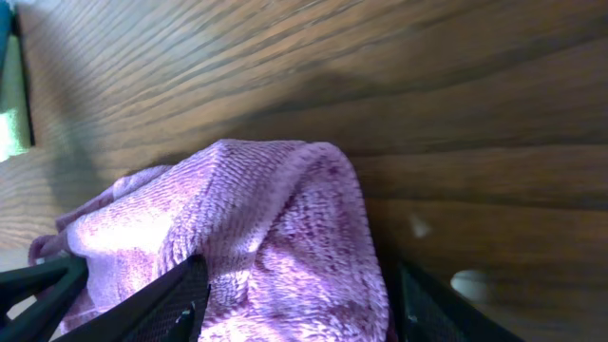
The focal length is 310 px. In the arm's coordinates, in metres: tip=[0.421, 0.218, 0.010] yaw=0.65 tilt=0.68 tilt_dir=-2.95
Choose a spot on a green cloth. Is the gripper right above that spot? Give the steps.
Green cloth: pixel (15, 142)
Spot straight below the gripper: (300, 282)
Error right in the picture: about -0.350 m
Error up in the picture: about 0.030 m
Picture right, in the arm's axes = (cos(yaw), sin(yaw)) = (cos(0.65), sin(0.65)) = (0.796, 0.605)
Picture up, in the arm's axes = (-sin(yaw), cos(yaw)) = (-0.605, 0.796)
Move = error right * picture right + error up * picture up = -0.350 * (0.796, 0.605) + 0.030 * (-0.605, 0.796) = (-0.297, -0.188) m
New position = tip + move = (0.421, 0.218) + (-0.297, -0.188) = (0.124, 0.030) m
Distance to move = sqrt((-0.297)^2 + (-0.188)^2) = 0.352 m
Lined up (within 0.02 m)? 0.352 >= 0.02, so no
